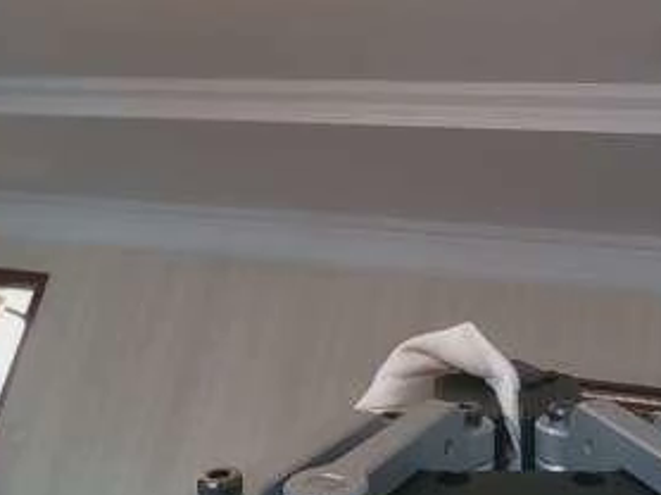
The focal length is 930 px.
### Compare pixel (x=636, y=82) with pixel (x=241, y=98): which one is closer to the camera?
pixel (x=636, y=82)

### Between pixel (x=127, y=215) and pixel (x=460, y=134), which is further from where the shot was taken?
pixel (x=127, y=215)

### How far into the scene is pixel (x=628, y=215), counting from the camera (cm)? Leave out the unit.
352

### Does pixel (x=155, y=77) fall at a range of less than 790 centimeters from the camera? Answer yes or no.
Yes

